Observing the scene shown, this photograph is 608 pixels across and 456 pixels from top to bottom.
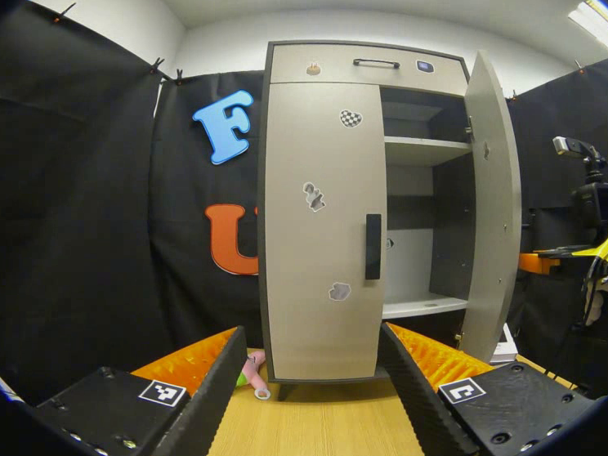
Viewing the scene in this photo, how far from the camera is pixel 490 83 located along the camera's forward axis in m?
0.315

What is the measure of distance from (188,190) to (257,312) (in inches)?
23.96

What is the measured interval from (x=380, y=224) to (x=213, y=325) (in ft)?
2.816

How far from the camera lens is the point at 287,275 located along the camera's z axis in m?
0.513

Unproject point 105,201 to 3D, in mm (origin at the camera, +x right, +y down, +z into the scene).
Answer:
(-654, -88, 671)

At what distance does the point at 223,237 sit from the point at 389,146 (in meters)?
0.699

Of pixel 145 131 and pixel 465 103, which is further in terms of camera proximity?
pixel 145 131

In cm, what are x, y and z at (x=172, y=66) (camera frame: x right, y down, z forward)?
(-86.2, -114.0, 119.8)

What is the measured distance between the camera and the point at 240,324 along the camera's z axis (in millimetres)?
979

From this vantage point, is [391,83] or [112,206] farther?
[112,206]

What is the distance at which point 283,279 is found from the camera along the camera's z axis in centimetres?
51.4

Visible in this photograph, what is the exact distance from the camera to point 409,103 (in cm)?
57.3

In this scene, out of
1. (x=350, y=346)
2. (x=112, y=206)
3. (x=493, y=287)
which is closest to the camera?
(x=493, y=287)

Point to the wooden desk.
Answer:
[319,434]

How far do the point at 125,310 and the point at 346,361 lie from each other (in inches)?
29.17

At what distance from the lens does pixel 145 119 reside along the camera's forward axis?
81.5cm

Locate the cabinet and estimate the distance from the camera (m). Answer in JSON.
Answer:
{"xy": [368, 66], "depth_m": 0.485}

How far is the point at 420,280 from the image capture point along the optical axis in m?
0.804

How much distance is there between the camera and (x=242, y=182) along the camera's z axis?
96.9 centimetres
